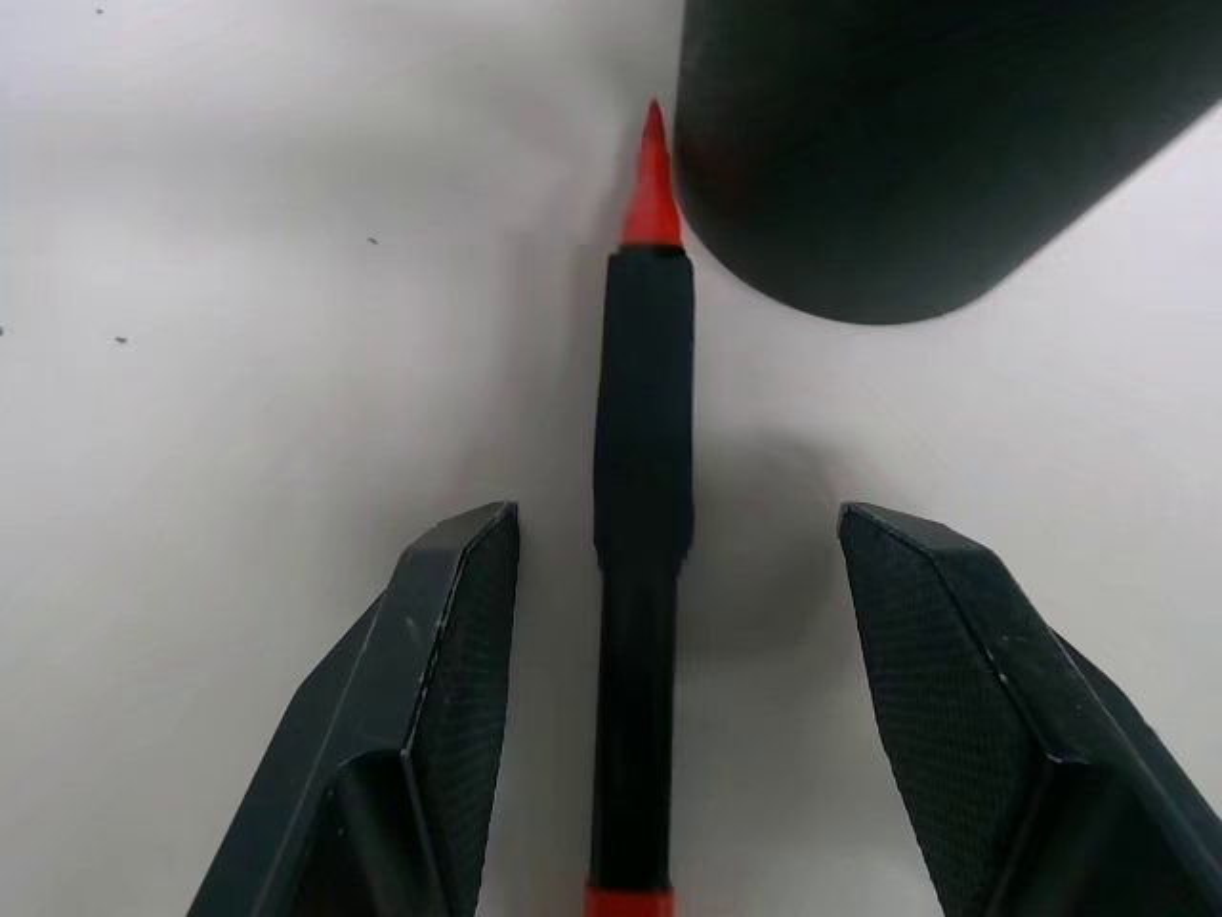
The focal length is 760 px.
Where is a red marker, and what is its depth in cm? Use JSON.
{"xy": [642, 434], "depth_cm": 9.5}
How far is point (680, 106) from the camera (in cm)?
11.0
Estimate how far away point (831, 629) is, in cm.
9.9
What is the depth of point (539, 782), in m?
0.094
